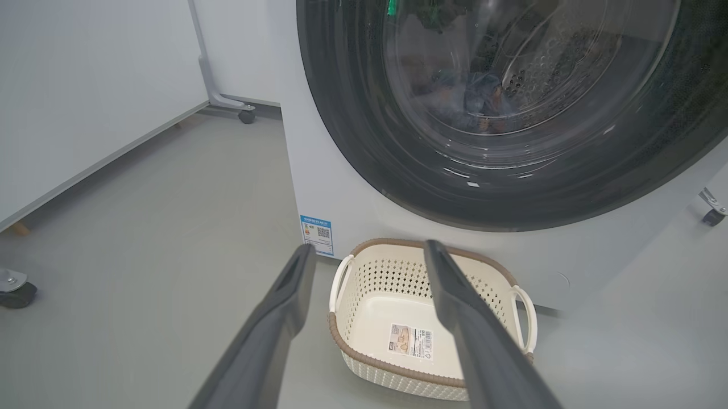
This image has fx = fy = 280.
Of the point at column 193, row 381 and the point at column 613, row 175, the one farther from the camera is the point at column 193, row 381.
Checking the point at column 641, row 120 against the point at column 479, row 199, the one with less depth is the point at column 641, row 120.
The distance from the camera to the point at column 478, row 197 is forty-one centimetres.
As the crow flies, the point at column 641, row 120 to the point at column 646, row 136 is two centimetres.
